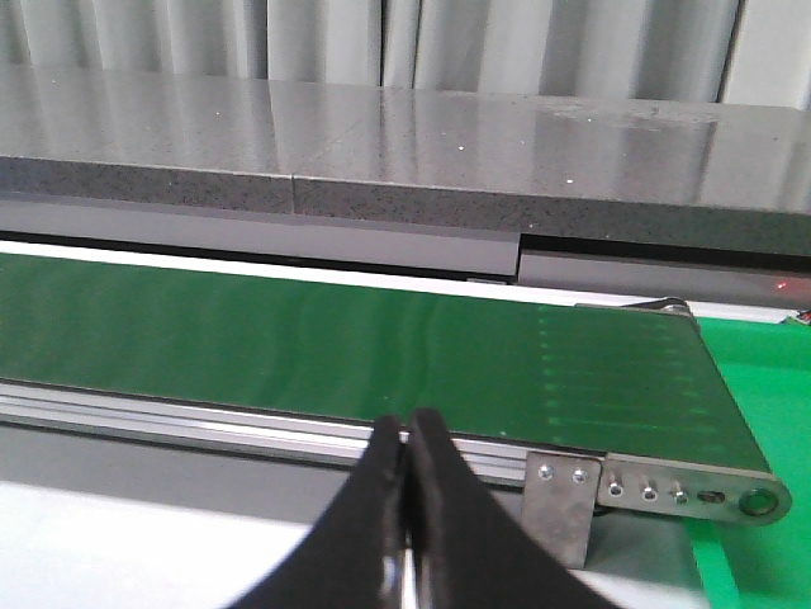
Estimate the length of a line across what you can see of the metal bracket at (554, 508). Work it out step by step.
True size ≈ 3.2 cm
Endpoints: (523, 503), (592, 514)
Size in the image = √((592 − 523)² + (514 − 503)²) = 70 px
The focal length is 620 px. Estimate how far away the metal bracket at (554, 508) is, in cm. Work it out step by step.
Distance = focal length × true size ÷ size in the image = 620 × 3.2 ÷ 70 = 28.3 cm
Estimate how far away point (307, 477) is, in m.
0.370
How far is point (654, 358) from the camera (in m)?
0.365
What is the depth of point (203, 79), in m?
1.168
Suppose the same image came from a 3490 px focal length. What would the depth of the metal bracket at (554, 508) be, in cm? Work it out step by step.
Distance = focal length × true size ÷ size in the image = 3490 × 3.2 ÷ 70 = 159.5 cm
